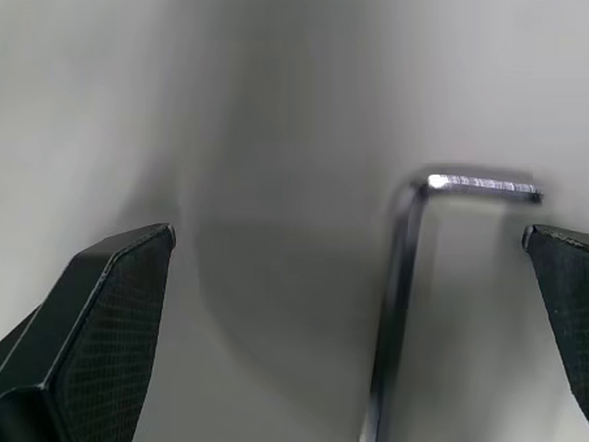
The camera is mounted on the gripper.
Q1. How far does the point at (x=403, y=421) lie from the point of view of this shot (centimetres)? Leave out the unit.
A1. 10.3

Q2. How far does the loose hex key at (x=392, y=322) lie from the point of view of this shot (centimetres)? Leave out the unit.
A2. 10.3

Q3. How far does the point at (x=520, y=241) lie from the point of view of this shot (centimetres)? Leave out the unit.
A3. 10.3

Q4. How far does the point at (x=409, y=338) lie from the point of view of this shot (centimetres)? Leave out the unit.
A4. 10.3

